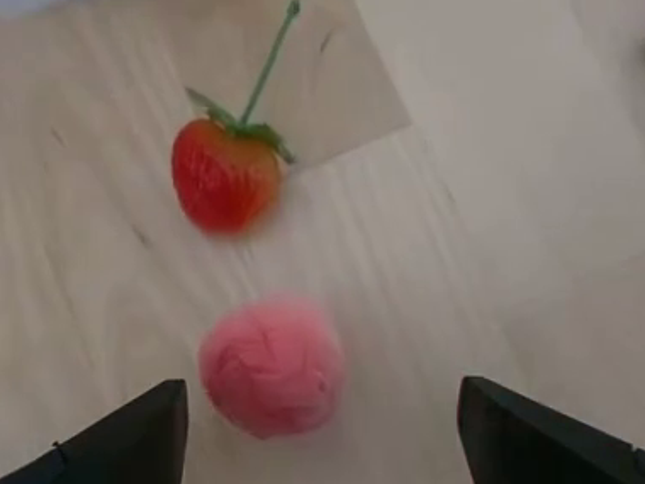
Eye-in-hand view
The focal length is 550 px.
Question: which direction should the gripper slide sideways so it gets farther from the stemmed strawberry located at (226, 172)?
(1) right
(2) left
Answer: 1

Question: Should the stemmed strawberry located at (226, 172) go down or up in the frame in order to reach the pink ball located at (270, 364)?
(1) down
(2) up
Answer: 1

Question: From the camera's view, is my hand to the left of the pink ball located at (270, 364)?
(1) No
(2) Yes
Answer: 1

